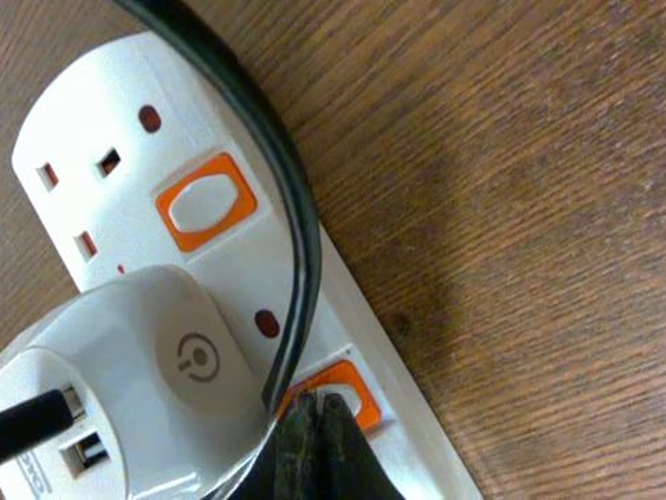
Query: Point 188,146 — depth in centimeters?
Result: Point 188,146 sits 10 cm from the camera.
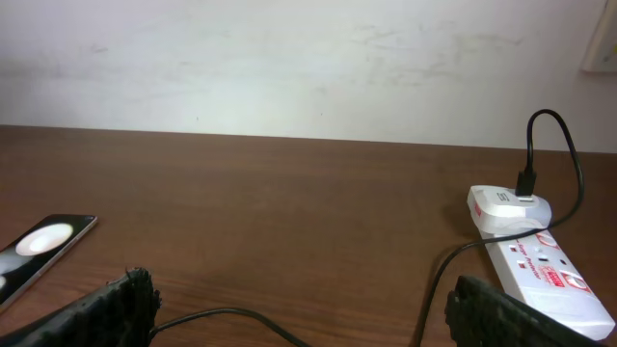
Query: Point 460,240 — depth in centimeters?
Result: Point 460,240 sits 36 cm from the camera.
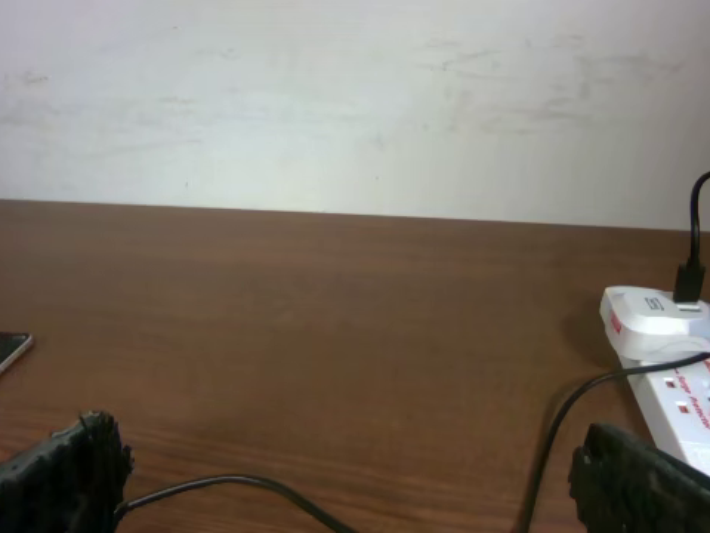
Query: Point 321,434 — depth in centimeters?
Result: Point 321,434 sits 32 cm from the camera.
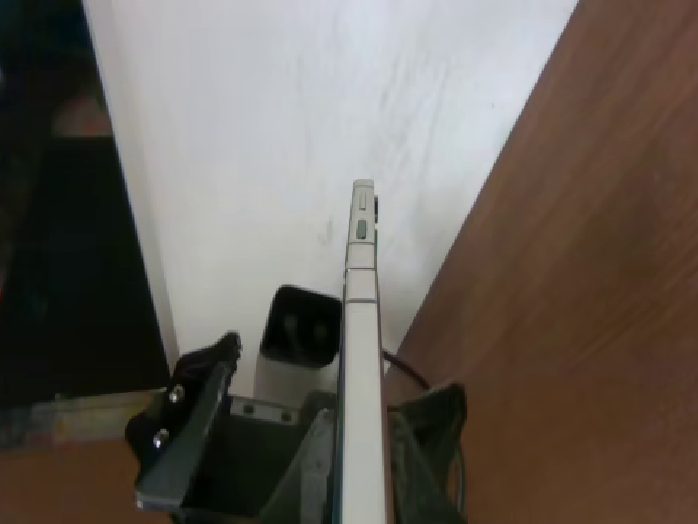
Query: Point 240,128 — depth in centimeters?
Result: Point 240,128 sits 44 cm from the camera.
